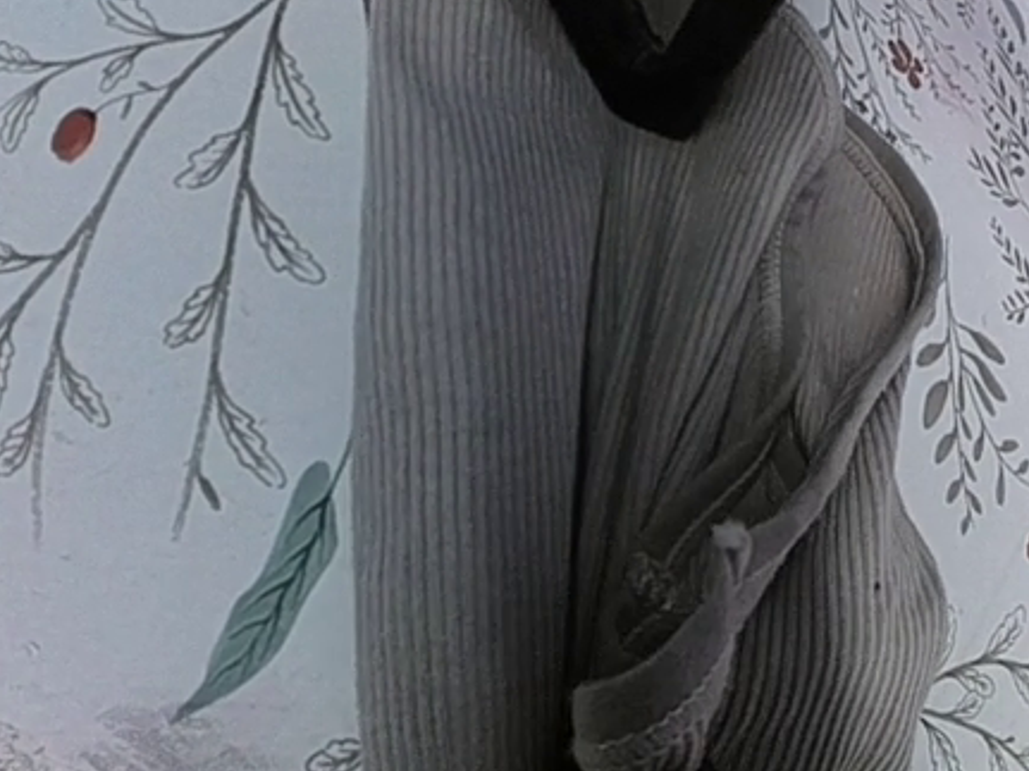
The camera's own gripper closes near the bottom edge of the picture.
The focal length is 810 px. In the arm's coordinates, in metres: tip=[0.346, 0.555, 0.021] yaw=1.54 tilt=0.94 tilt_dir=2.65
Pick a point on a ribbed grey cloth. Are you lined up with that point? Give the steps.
Ribbed grey cloth: at (636, 337)
Going straight down, the gripper lands at: (597, 738)
Error right in the image: about 0.003 m
Error up in the image: about 0.056 m
Image right, in the arm's axes = (cos(yaw), sin(yaw)) = (cos(1.54), sin(1.54)) = (0.031, 1.000)
Image up, in the arm's axes = (-sin(yaw), cos(yaw)) = (-1.000, 0.031)
Move = error right * image right + error up * image up = 0.003 * (0.031, 1.000) + 0.056 * (-1.000, 0.031) = (-0.056, 0.005) m
New position = tip + move = (0.346, 0.555) + (-0.056, 0.005) = (0.290, 0.560) m
Distance to move = sqrt((-0.056)^2 + 0.005^2) = 0.056 m
Lined up (within 0.02 m)? 0.056 >= 0.02, so no
